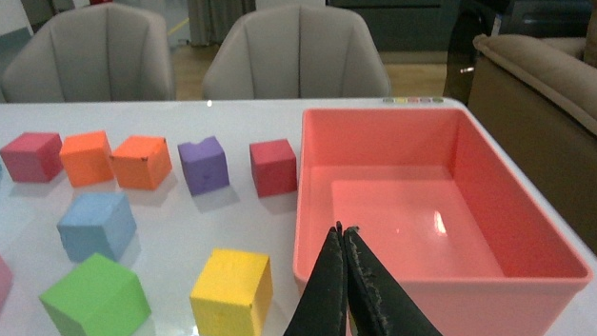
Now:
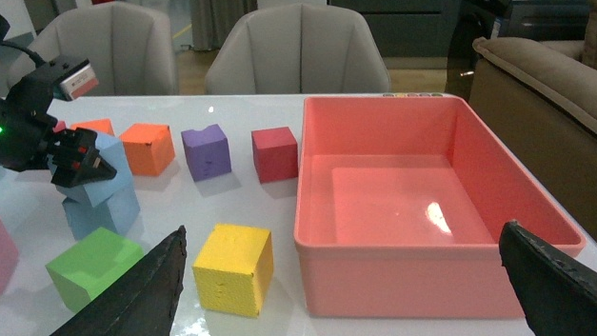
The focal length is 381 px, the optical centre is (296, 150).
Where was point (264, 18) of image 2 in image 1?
[261, 20]
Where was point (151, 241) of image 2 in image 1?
[149, 263]
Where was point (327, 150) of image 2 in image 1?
[326, 162]
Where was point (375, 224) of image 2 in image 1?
[376, 242]
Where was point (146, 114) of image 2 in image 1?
[142, 122]
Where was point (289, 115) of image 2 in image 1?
[288, 121]
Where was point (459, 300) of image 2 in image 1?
[462, 329]
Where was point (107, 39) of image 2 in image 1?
[102, 42]
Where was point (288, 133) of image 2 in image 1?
[286, 146]
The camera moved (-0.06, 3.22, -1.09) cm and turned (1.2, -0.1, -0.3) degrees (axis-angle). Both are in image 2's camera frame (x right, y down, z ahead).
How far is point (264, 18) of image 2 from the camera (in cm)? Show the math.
In image 1: (261, 20)
Lens distortion: small
Corrected for the turn = (261, 20) rotated by (-1.2, 0.1, 0.3) degrees = (263, 29)
Disparity in y = 29 − 18 = 11 px
Pixels from centre = 29 − 150 = -121 px
Depth = (focal length × move down − pixels from centre × move ahead) / disparity = (381 × 3.22 − (-121) × (-1.09)) / 11 = (1226.82 − 131.89) / 11 = 1094.93 / 11 = 99.5 cm
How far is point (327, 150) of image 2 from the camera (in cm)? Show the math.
In image 1: (326, 162)
Lens distortion: small
Corrected for the turn = (326, 162) rotated by (-1.2, 0.1, 0.3) degrees = (327, 170)
Disparity in y = 170 − 150 = 20 px
Pixels from centre = 170 − 150 = 20 px
Depth = (focal length × move down − pixels from centre × move ahead) / disparity = (381 × 3.22 − 20 × (-1.09)) / 20 = (1226.82 − (-21.8)) / 20 = 1248.62 / 20 = 62.4 cm
